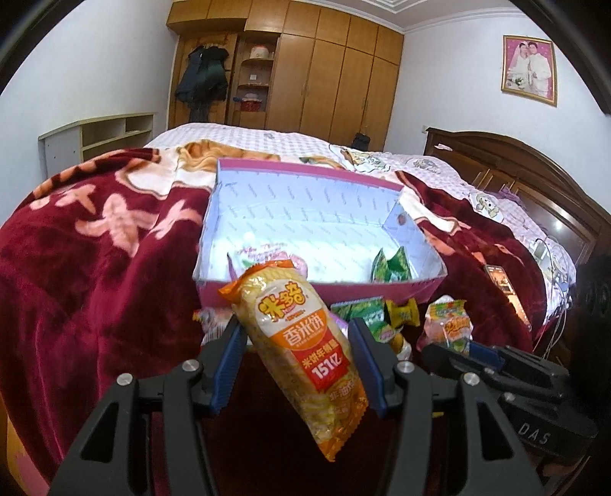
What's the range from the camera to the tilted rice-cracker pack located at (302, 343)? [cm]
9.8 cm.
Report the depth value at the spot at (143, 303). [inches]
6.9 in.
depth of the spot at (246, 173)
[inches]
11.1 in.
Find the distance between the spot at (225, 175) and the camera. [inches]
11.0 in.
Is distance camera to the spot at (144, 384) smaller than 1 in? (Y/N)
N.
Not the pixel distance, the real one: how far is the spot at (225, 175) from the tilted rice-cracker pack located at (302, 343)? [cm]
25.1 cm.
